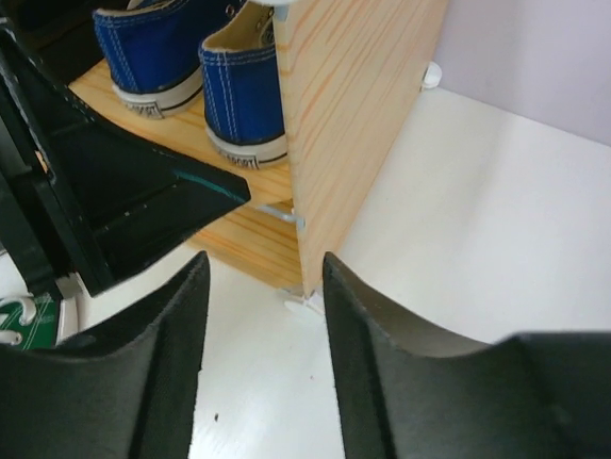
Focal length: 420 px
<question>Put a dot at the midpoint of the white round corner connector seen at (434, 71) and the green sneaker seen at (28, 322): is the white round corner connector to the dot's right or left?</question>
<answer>right</answer>
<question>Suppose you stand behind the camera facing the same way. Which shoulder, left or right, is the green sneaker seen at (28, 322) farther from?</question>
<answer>right</answer>
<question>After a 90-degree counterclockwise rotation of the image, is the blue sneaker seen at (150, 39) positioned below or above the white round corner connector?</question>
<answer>below</answer>
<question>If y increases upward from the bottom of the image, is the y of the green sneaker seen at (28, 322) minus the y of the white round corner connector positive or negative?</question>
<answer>negative</answer>
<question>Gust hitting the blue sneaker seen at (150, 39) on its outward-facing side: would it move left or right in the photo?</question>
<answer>right</answer>
